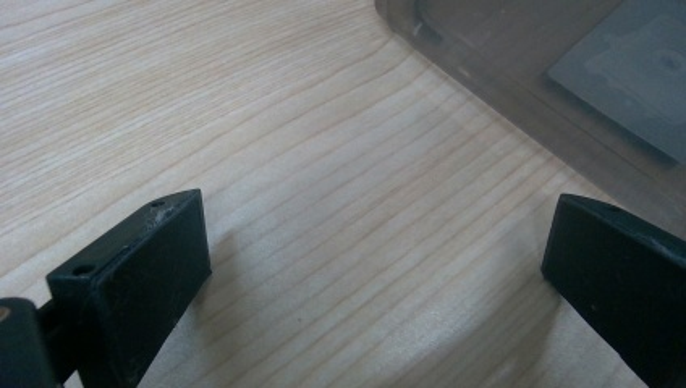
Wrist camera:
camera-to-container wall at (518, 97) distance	0.122 m
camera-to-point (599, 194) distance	0.106 m
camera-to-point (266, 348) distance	0.088 m
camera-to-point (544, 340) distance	0.089 m
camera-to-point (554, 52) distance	0.131 m
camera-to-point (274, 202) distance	0.105 m
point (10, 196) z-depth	0.105 m
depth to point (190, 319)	0.090 m
